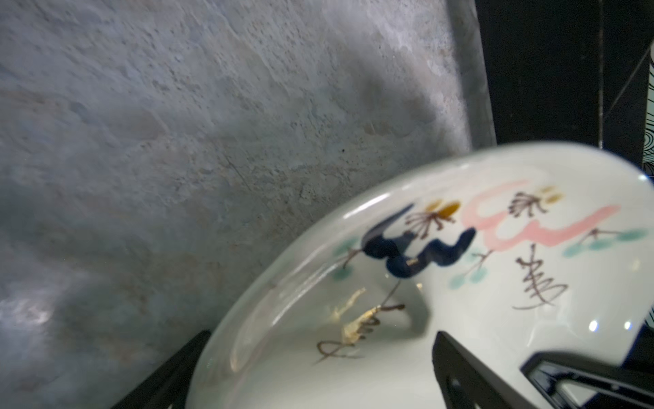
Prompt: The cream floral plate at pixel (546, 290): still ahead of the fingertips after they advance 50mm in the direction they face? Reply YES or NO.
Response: NO

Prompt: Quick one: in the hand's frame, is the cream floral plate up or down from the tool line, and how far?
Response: Up: 5mm

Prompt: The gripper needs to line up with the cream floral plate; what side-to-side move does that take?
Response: Right: 109mm

